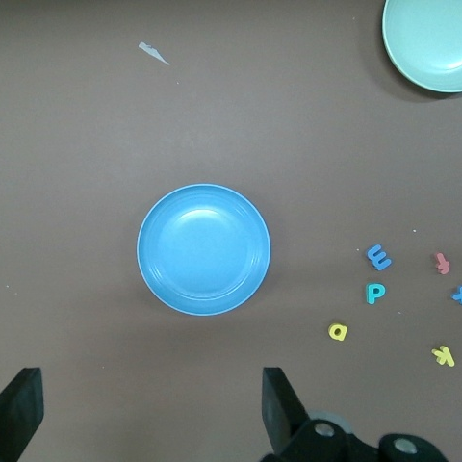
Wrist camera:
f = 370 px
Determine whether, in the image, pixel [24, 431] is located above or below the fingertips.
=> Below.
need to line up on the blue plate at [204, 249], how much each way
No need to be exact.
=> Right by 51 millimeters; up by 4 millimeters.
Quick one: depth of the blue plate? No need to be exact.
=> Approx. 572 millimeters.
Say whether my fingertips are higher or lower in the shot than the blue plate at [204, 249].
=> Lower.
